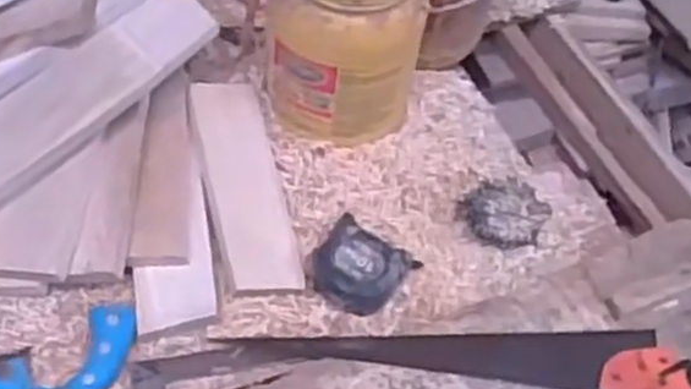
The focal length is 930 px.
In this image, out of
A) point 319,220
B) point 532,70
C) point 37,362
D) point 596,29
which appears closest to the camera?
point 37,362

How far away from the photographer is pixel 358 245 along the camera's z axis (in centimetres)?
89.3

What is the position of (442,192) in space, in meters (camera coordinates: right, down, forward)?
(0.102, -0.002, 0.987)

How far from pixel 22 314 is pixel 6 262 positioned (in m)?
0.057

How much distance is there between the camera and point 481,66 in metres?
1.387

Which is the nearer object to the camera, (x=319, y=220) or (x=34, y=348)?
(x=34, y=348)

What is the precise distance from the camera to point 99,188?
860 mm

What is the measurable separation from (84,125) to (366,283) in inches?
11.84

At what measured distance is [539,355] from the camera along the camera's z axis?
2.788ft

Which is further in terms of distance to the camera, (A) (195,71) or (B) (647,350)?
(A) (195,71)

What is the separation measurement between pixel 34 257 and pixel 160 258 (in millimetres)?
116

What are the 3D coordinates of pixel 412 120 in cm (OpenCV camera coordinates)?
(7.4, -8.2, 103.4)

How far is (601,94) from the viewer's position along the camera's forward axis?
1154 millimetres

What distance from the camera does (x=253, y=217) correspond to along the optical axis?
0.916 m

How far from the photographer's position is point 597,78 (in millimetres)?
1166

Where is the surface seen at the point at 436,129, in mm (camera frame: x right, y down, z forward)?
(101, -73, 1039)

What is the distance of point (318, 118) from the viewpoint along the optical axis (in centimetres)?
94.8

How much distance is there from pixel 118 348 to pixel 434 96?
1.525 feet

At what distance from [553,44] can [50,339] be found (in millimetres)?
719

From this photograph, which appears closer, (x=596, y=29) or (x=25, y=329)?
(x=25, y=329)

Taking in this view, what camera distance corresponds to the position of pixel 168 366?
32.78 inches

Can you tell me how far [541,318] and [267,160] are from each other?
312 millimetres

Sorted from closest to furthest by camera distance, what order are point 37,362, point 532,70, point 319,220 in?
point 37,362 → point 319,220 → point 532,70
